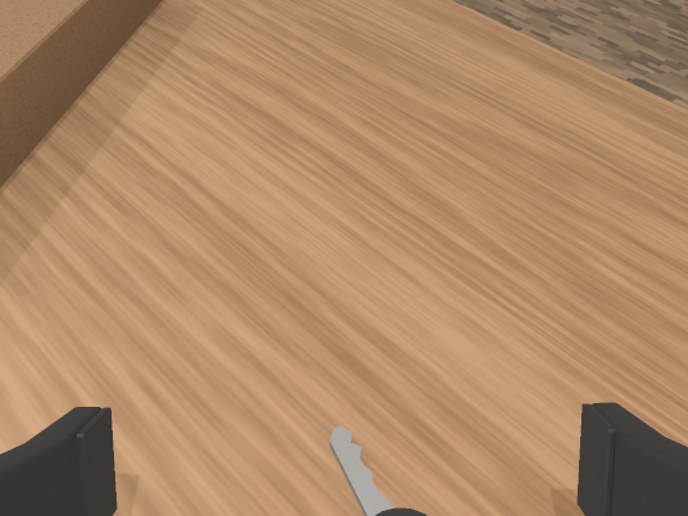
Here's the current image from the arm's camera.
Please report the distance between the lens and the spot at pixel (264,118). 27.7 centimeters.
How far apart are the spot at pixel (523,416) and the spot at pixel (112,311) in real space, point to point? 11.8 centimeters.
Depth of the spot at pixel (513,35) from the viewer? 35.9 centimeters.
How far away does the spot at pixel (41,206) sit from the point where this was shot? 22.5 centimeters.
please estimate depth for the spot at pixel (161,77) 29.4 centimeters.
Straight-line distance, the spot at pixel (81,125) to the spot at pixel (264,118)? 7.0 centimeters.
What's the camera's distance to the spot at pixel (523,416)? 17.9 centimeters.
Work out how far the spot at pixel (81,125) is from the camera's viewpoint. 26.2 centimeters.
